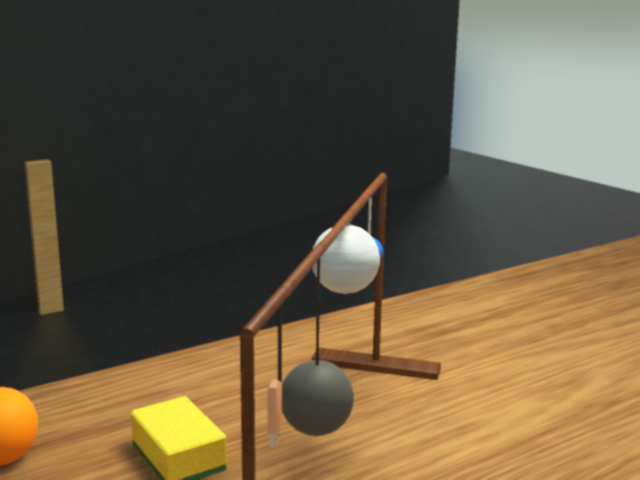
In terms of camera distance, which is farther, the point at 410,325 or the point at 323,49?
the point at 323,49

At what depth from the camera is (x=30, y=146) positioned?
10.982ft

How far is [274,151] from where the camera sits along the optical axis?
14.506 ft

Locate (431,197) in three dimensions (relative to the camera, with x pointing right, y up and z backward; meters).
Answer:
(0.699, 0.266, -5.166)

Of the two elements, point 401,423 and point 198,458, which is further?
point 401,423

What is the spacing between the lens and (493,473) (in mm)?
818

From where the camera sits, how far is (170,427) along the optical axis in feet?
2.681

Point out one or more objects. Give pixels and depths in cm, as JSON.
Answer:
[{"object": "plug", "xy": [274, 411], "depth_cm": 60.5}, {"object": "ball", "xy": [317, 398], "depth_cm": 70.5}]

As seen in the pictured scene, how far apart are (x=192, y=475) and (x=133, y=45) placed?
309.8 centimetres

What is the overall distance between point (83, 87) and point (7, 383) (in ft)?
4.425

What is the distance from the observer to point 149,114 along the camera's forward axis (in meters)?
3.757

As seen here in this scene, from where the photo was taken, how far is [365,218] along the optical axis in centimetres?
468.3

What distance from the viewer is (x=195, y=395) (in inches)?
37.90

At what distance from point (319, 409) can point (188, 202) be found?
341.5 centimetres

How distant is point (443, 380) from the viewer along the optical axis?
3.307ft

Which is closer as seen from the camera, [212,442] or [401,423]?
[212,442]

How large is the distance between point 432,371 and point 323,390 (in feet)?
1.079

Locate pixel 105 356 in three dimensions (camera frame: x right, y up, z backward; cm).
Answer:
(-76.0, -41.3, -292.1)
